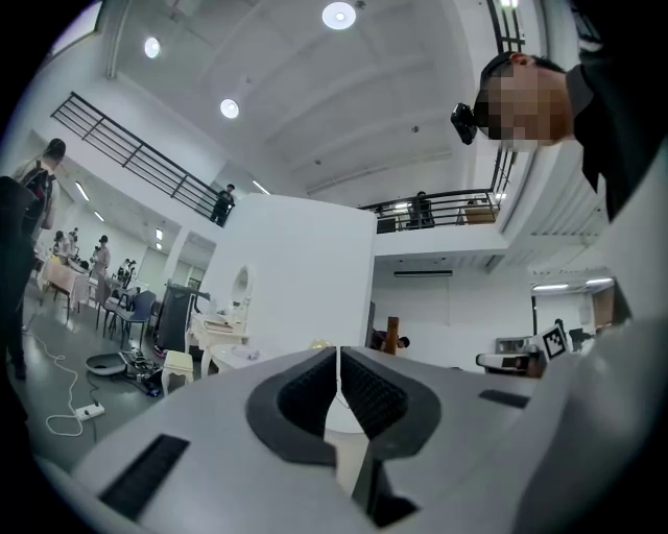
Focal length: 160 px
> Estimate depth: the point at column 421, row 151.
A) 1.29 m
B) 2.21 m
C) 0.75 m
D) 3.78 m
D
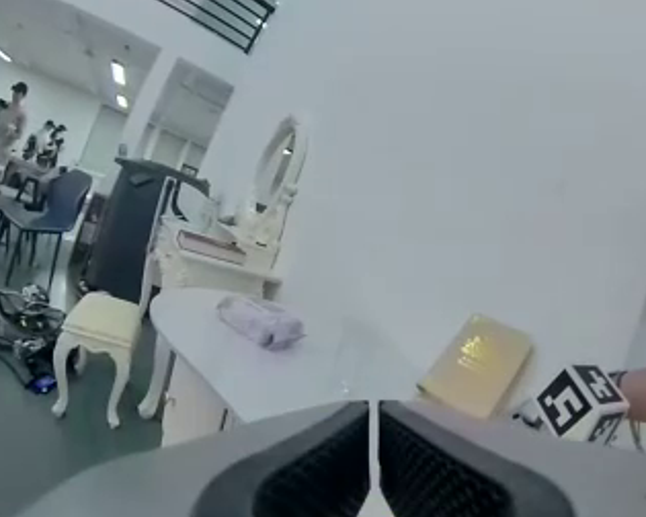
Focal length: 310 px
> Estimate depth: the point at column 626, row 113.
A) 0.48 m
B) 0.28 m
C) 0.17 m
D) 0.10 m
A
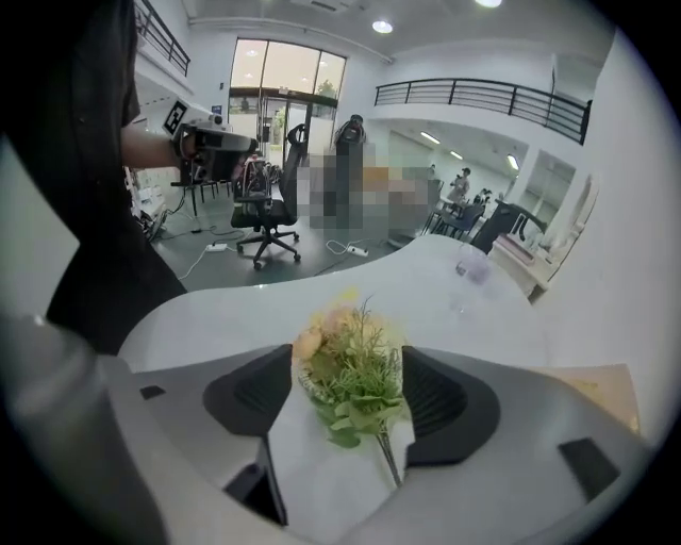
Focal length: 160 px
> Estimate depth: the point at column 453, row 263.
A) 0.32 m
B) 0.70 m
C) 0.47 m
C
